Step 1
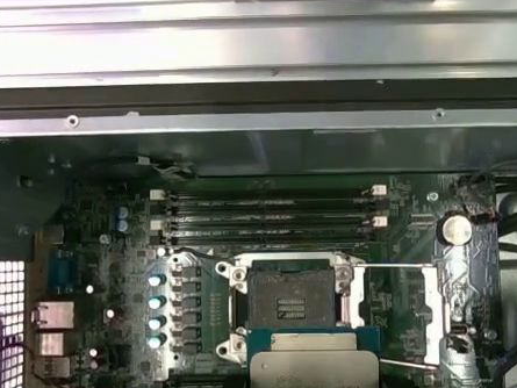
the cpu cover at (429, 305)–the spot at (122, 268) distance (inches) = 8.4
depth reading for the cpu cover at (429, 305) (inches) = 11.9
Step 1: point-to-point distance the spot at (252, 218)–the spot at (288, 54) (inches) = 5.3
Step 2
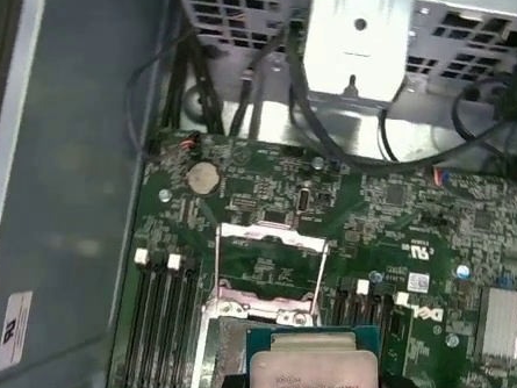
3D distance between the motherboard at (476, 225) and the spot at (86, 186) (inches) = 9.1
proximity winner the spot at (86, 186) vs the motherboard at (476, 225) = spot at (86, 186)
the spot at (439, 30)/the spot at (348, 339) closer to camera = spot at (348, 339)
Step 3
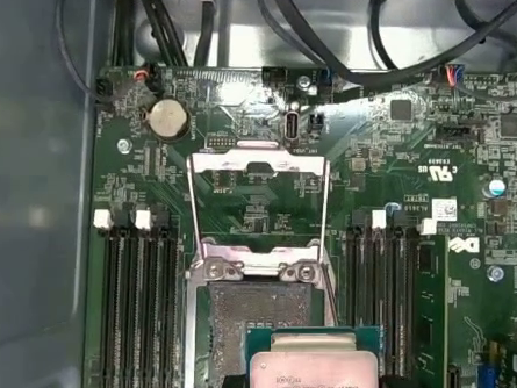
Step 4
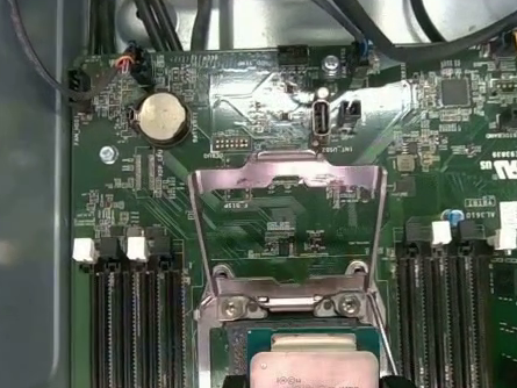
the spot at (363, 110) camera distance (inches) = 7.6
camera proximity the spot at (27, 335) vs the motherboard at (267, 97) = spot at (27, 335)
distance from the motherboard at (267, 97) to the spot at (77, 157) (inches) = 3.3
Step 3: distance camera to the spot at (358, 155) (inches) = 9.5
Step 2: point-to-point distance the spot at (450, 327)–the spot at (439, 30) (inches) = 7.0
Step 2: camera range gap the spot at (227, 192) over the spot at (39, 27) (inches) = 5.5
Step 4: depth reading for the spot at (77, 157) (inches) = 7.9
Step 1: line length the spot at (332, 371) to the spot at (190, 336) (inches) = 7.0
